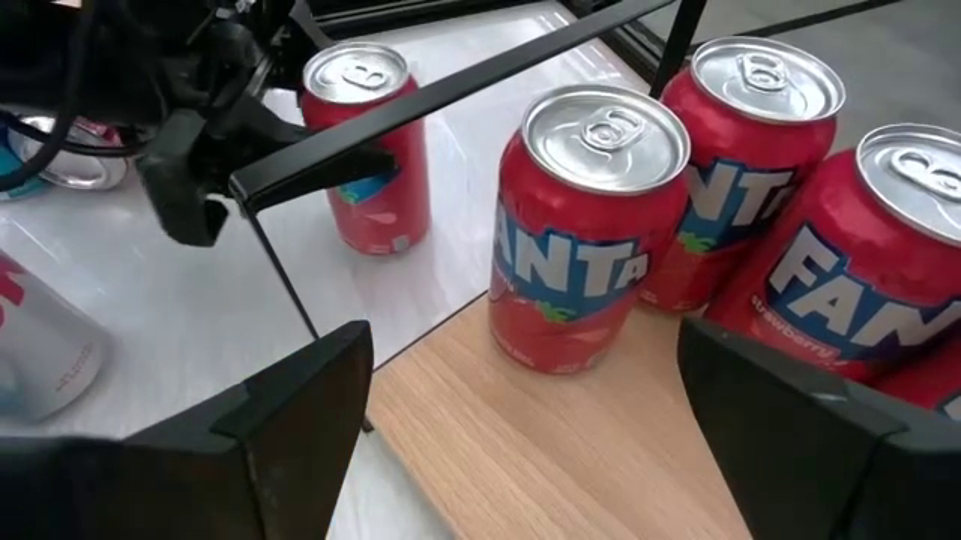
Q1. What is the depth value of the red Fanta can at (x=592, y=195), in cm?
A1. Roughly 14.9 centimetres from the viewpoint.

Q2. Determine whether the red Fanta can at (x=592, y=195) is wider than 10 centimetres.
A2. No.

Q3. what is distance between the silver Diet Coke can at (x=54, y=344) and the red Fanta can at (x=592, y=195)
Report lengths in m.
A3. 0.265 metres or so.

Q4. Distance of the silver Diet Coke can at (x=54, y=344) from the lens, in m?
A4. Around 0.238 metres.

